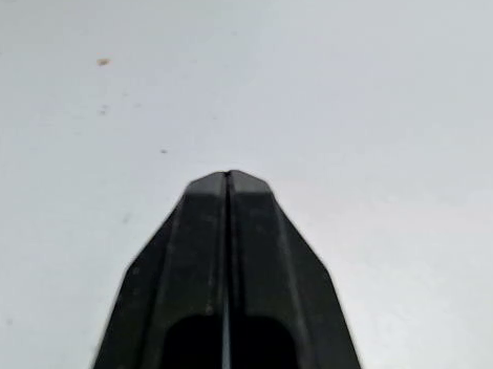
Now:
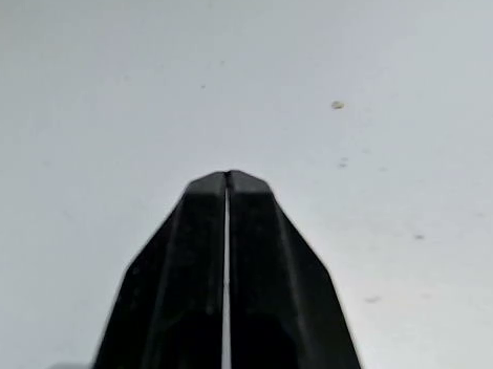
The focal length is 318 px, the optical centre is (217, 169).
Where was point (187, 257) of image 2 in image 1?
on the gripper
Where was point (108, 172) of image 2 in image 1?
out of view
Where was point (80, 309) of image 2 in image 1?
out of view
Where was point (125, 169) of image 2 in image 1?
out of view
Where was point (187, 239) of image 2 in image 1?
on the gripper
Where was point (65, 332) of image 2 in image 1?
out of view
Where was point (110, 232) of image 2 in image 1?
out of view
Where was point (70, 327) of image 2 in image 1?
out of view
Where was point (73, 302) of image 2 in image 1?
out of view
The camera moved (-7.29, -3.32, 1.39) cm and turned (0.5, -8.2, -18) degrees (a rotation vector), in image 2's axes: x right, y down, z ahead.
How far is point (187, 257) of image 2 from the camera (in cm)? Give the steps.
In image 1: it moves with the camera, so can't triangulate
Depth ≈ 6.4 cm
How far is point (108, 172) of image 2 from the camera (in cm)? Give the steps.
In image 1: out of view, so can't triangulate
Depth ≈ 12.4 cm
